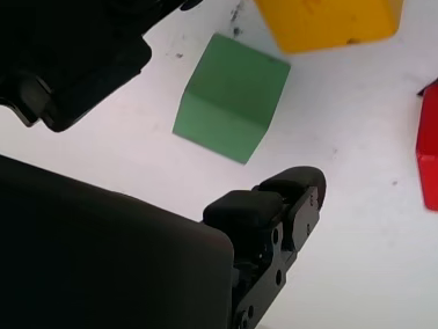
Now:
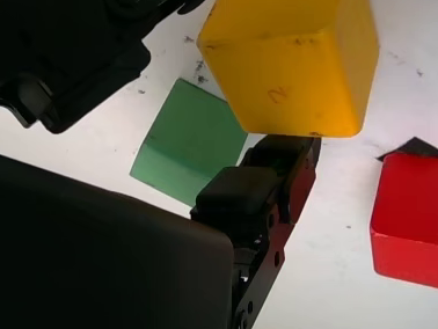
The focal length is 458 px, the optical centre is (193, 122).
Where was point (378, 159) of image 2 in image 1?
[417, 95]
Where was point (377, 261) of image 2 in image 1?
[426, 193]
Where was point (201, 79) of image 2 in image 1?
[236, 31]
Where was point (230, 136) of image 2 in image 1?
[269, 78]
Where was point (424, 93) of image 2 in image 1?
out of view
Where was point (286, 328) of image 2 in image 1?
[338, 321]
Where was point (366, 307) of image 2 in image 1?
[420, 282]
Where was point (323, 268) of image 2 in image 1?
[372, 239]
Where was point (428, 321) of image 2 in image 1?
out of view
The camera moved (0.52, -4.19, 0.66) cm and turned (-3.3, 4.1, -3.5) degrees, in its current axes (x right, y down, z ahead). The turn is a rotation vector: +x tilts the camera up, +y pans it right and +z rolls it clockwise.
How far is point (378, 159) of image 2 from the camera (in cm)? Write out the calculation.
In image 1: (417, 95)
Lens distortion: small
With the camera's turn undone = (417, 95) rotated by (3.3, -4.1, 3.5) degrees = (381, 82)
Shift in y = 82 - 159 = -77 px
Pixels from centre = 82 - 122 = -40 px
Depth = (focal length * move down - pixels from centre * move ahead) / shift = (458 * (-4.19) - (-40) * 0.66) / (-77) = (-1919.02 - (-26.4)) / (-77) = -1892.62 / (-77) = 24.6 cm
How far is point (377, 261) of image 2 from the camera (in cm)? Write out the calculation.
In image 1: (426, 193)
Lens distortion: small
With the camera's turn undone = (426, 193) rotated by (3.3, -4.1, 3.5) degrees = (381, 177)
Shift in y = 177 - 261 = -84 px
Pixels from centre = 177 - 122 = 55 px
Depth = (focal length * move down - pixels from centre * move ahead) / shift = (458 * (-4.19) - 55 * 0.66) / (-84) = (-1919.02 - 36.3) / (-84) = -1955.32 / (-84) = 23.3 cm
